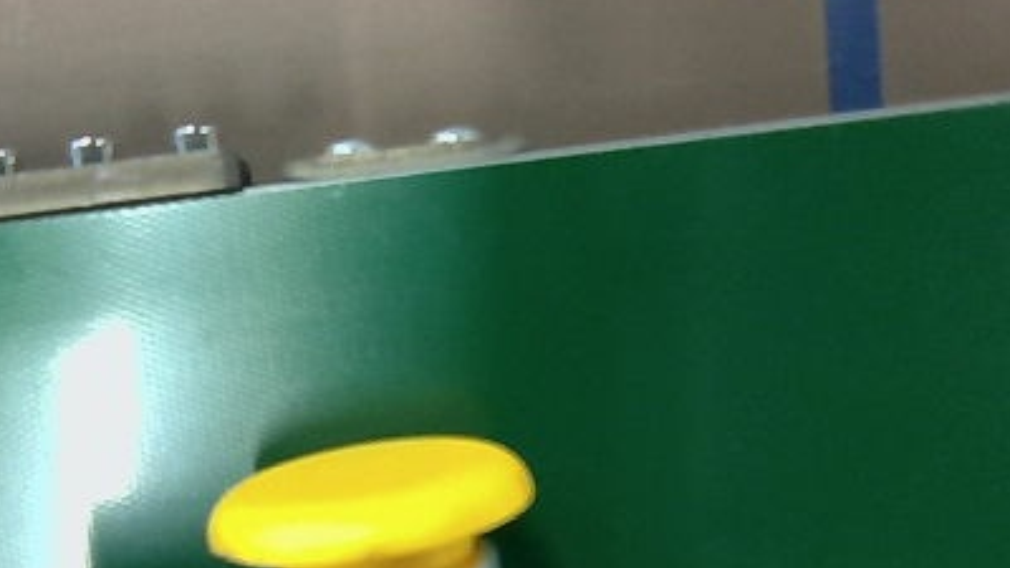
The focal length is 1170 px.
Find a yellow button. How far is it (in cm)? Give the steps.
Pixel: (362, 521)
Edge pixels: (208, 540), (531, 499)
Span in the image = √((531 − 208)² + (540 − 499)²) = 326 px
Real span ≈ 4.1 cm
Distance from the camera = focal length × real span ÷ span in the image = 1170 × 4.1 ÷ 326 = 14.7 cm
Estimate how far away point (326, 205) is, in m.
0.16
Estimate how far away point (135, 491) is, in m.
0.16
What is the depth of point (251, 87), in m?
0.22
